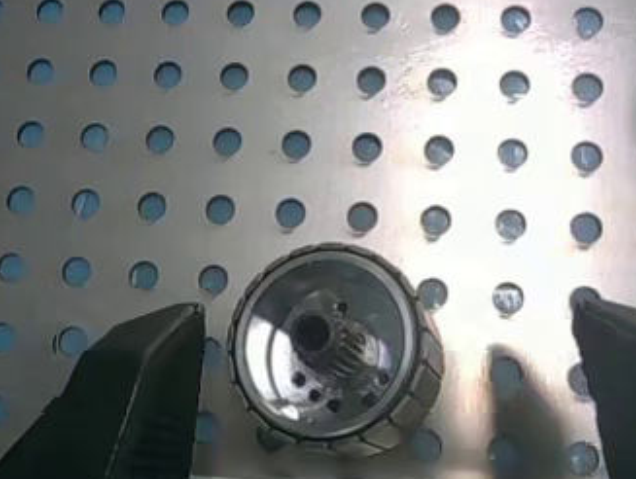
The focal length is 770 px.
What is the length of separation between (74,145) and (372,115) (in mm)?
68

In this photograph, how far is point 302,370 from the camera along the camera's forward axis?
136mm

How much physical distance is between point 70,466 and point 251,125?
0.373ft

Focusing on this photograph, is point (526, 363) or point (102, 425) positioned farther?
point (526, 363)

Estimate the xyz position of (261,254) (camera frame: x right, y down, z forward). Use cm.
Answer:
(-1.2, 0.3, 16.4)

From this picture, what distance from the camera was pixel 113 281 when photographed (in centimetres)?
16.6

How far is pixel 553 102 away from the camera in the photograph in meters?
0.166

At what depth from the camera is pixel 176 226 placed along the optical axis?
0.167 meters

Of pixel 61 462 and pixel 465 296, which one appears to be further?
pixel 465 296

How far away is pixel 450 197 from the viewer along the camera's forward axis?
0.164 metres

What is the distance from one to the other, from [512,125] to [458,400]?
0.060 metres

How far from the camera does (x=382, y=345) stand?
13.5 cm

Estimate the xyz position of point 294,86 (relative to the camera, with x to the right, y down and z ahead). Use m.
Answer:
(-0.005, -0.034, 0.173)

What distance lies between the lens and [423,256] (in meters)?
0.162

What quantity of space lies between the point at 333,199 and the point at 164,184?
0.124ft

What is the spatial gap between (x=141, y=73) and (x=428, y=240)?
76 millimetres

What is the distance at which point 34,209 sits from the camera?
17.1cm

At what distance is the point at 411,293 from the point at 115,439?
0.253 feet

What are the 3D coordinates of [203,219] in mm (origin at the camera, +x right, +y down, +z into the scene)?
(-25, -4, 167)

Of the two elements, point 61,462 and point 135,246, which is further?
point 135,246

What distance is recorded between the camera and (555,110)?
0.545ft
